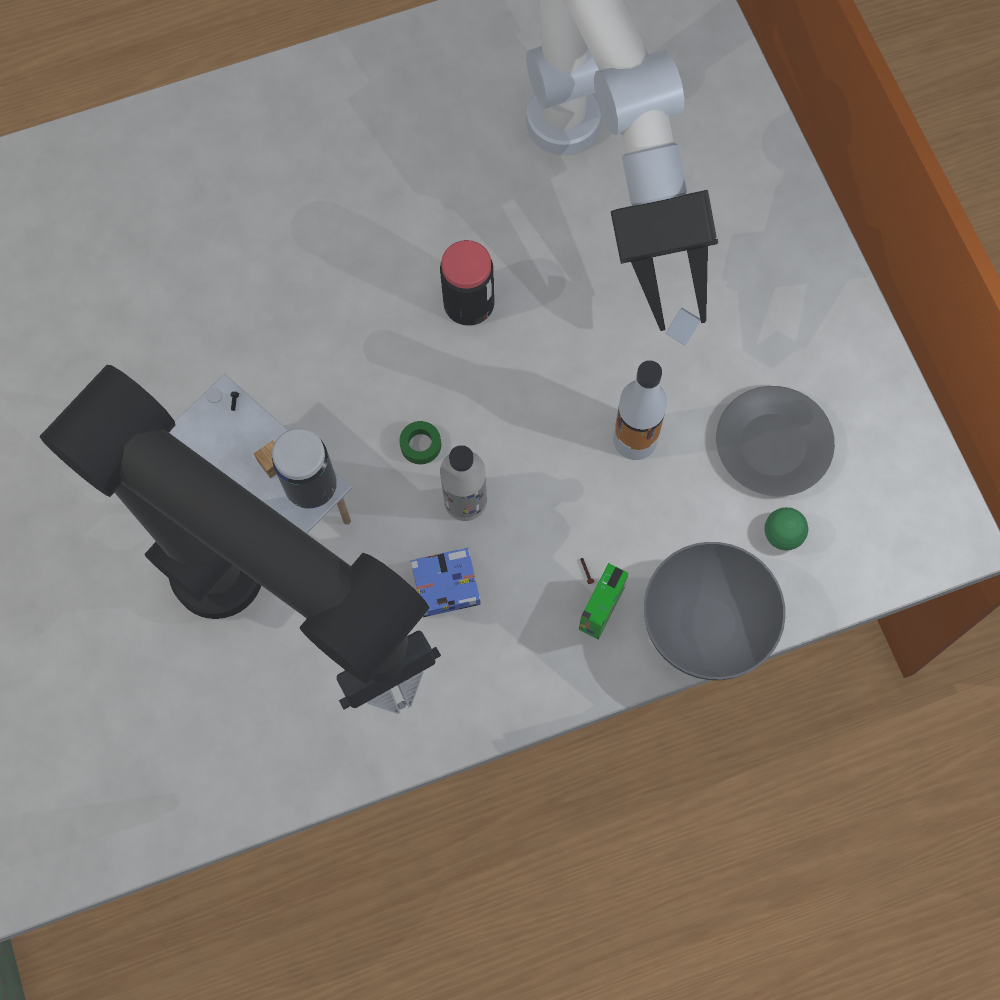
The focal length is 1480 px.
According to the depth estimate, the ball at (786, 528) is one hundred ninety-two centimetres from the camera.
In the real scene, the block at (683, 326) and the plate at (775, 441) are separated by twenty-two centimetres, point to point.
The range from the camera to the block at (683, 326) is one hundred ninety-one centimetres.
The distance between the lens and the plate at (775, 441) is two hundred one centimetres.
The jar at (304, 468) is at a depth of one hundred seventy-one centimetres.
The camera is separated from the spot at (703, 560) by one hundred ninety-three centimetres.
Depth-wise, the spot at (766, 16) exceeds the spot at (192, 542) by fifty-one centimetres.
